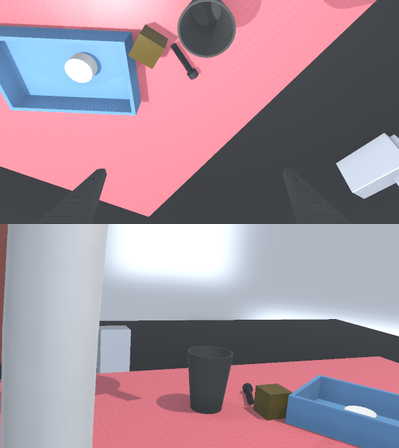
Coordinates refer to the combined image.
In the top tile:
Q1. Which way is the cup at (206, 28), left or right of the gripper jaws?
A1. Right for the cup at (206, 28).

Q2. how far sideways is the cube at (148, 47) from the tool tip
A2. 0.074 m left, more or less.

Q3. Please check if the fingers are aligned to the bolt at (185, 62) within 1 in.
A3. no

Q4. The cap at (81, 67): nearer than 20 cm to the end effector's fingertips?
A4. no

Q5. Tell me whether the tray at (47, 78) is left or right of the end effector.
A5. Looks like left.

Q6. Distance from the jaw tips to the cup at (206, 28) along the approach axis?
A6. About 0.299 m, forward only.

